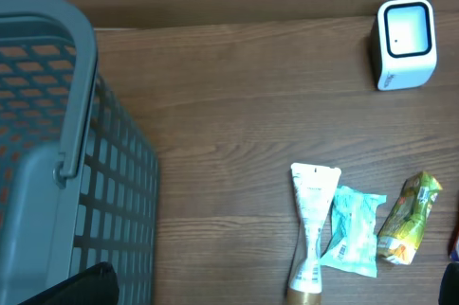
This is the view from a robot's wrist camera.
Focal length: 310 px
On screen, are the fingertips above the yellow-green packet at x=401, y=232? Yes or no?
No
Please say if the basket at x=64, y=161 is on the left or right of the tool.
Left
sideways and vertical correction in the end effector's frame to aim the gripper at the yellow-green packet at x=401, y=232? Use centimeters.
Right by 17.6 cm, down by 18.9 cm
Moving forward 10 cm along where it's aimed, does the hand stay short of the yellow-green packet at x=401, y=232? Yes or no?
Yes
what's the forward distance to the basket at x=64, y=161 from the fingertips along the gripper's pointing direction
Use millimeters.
139 mm
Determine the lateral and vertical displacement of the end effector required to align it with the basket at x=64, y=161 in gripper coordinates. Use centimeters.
Left by 15.6 cm, down by 2.2 cm
